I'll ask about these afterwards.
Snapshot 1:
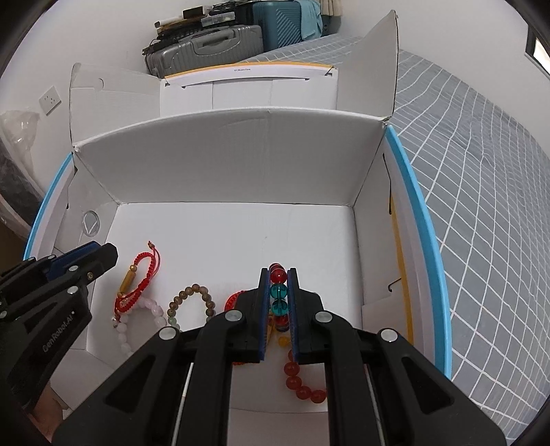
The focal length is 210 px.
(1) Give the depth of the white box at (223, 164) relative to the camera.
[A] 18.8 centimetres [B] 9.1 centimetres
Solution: A
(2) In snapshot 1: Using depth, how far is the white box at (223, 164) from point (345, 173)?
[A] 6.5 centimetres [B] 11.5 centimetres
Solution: B
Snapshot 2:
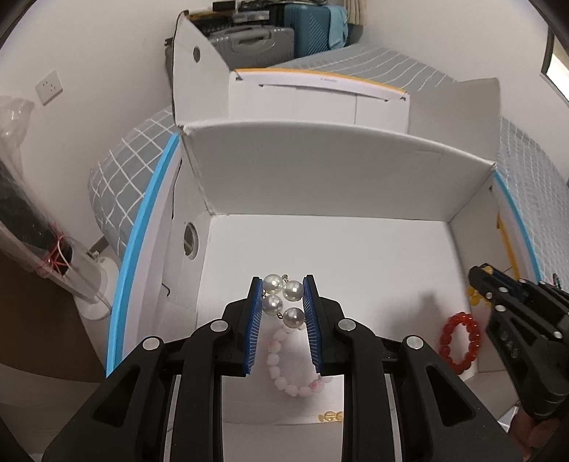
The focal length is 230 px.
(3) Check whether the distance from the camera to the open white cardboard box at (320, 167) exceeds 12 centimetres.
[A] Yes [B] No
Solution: A
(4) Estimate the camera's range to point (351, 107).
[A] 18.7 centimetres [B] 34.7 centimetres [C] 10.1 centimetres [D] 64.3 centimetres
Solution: B
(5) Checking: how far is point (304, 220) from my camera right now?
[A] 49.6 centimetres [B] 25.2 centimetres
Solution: B
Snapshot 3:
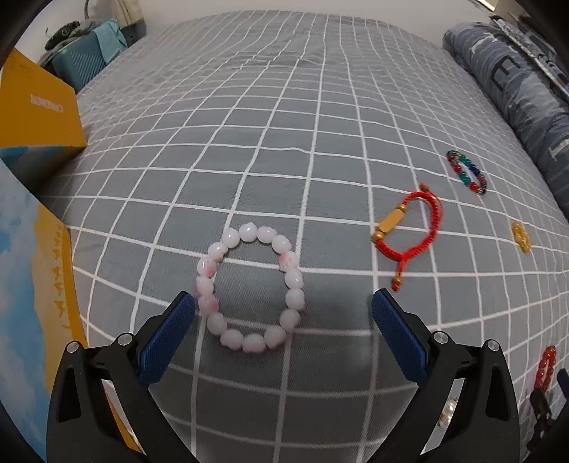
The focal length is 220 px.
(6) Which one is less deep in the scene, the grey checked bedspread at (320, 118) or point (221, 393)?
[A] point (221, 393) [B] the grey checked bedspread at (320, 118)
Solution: A
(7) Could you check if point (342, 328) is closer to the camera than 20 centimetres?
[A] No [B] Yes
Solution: B
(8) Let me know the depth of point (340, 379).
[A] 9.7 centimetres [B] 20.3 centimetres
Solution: A
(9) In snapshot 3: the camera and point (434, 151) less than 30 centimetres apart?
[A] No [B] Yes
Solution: B
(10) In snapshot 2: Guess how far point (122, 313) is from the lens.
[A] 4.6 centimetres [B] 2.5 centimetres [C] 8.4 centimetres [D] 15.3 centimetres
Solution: C
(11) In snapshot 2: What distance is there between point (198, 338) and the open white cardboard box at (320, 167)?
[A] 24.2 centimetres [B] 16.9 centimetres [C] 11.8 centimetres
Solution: B
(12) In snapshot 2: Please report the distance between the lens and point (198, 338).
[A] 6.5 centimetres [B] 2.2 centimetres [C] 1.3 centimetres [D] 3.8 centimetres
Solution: A
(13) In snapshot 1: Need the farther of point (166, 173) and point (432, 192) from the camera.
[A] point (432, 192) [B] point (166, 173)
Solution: A
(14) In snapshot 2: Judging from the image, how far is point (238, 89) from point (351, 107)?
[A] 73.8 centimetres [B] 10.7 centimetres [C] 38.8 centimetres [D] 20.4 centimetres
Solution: D
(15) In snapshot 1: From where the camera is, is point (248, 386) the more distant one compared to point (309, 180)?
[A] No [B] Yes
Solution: A
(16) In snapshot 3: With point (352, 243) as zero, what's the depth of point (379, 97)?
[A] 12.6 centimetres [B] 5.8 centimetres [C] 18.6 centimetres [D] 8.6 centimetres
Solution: A
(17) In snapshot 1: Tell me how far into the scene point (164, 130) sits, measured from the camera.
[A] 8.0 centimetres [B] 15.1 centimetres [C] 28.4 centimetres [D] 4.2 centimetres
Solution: B
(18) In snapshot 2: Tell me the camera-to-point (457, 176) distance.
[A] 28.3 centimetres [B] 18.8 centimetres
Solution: B
